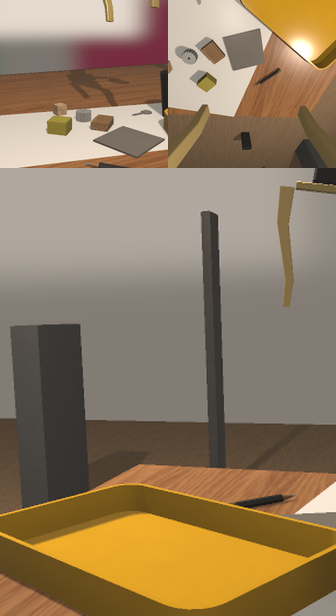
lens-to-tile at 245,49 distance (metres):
0.330
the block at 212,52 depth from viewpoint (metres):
0.304
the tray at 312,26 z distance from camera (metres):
0.325
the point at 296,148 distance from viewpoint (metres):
2.056
